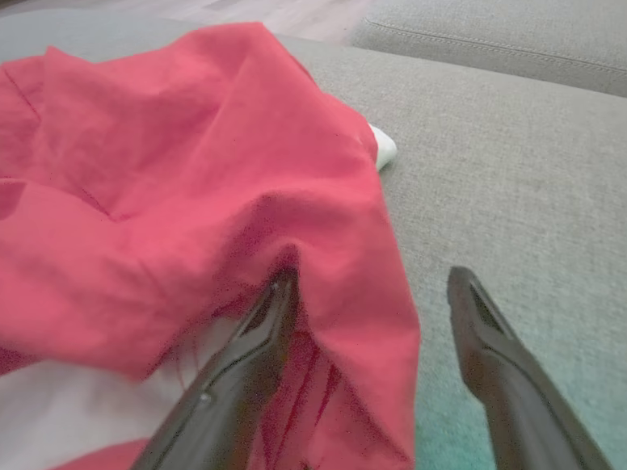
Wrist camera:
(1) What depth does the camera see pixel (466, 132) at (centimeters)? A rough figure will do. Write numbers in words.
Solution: Twenty-two centimetres.
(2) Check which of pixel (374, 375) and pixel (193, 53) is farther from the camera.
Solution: Pixel (193, 53).
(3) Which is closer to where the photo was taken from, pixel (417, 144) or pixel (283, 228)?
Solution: Pixel (283, 228).
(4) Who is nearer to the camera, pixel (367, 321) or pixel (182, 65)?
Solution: Pixel (367, 321).
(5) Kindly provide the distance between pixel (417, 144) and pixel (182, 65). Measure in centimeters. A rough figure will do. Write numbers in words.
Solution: Twelve centimetres.
